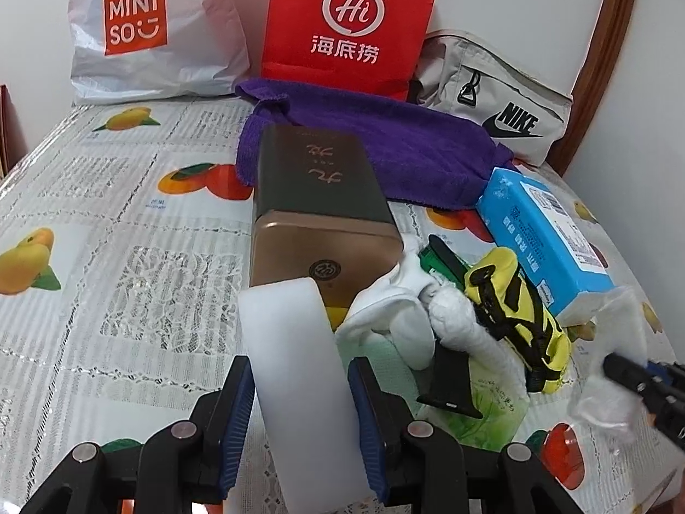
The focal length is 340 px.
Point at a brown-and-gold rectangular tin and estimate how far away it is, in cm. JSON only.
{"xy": [323, 207], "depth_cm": 17.3}
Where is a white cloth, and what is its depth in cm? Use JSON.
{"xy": [394, 306], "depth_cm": 16.5}
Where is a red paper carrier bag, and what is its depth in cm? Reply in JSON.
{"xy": [350, 10], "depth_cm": 34.5}
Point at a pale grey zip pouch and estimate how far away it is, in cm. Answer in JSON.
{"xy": [498, 103], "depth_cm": 42.6}
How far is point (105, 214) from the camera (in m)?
0.228
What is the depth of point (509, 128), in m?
0.452
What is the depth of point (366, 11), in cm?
34.4
